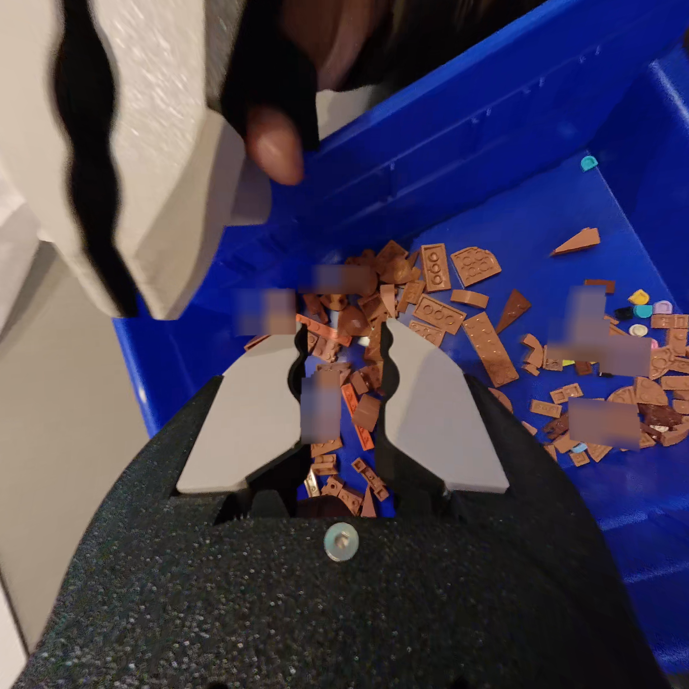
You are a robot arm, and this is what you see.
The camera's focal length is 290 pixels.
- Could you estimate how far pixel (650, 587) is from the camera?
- 10.6 centimeters.
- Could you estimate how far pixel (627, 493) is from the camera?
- 14.7 centimeters.
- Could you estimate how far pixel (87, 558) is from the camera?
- 5.1 centimeters.
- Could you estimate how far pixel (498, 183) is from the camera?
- 18.7 centimeters.
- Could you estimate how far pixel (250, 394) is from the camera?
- 8.6 centimeters.
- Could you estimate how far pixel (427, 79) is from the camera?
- 11.0 centimeters.
